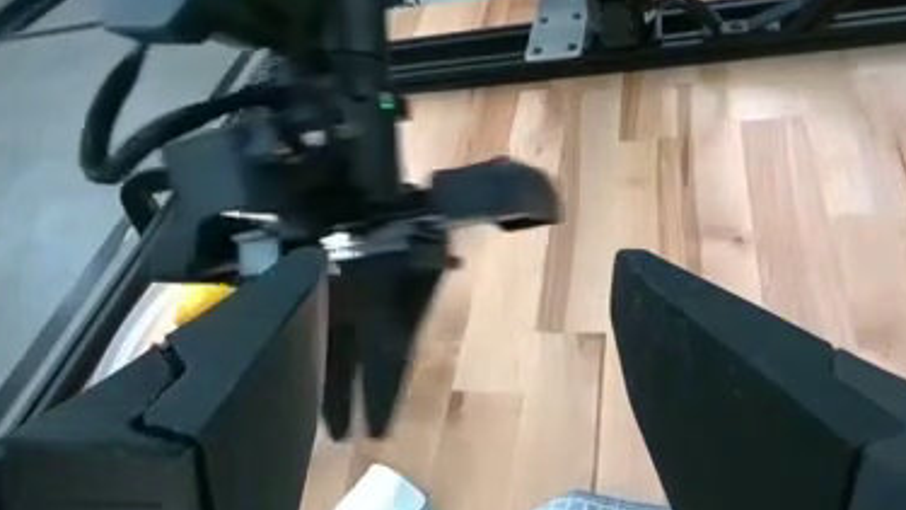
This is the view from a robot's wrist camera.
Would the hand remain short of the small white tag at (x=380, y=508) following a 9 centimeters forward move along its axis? yes
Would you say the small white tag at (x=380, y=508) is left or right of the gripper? left
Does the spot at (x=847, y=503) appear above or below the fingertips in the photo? below
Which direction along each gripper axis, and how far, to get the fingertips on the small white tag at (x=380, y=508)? left by 2.1 centimeters, then down by 26.2 centimeters, then forward by 22.1 centimeters
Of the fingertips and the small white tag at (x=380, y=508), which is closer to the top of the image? the fingertips
